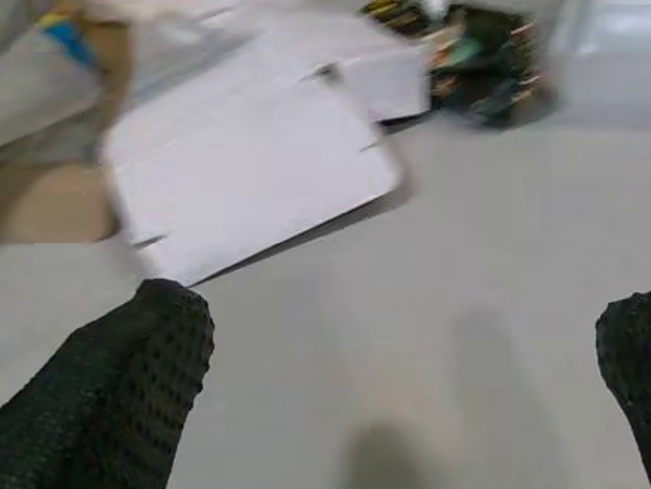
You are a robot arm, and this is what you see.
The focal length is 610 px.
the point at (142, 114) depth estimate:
261 mm
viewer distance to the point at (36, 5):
259 mm
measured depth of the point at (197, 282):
205 mm
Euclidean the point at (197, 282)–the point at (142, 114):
94 mm
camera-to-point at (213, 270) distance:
206 mm
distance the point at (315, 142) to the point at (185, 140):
53 mm
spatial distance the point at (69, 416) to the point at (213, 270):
143 mm
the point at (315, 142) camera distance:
232 mm
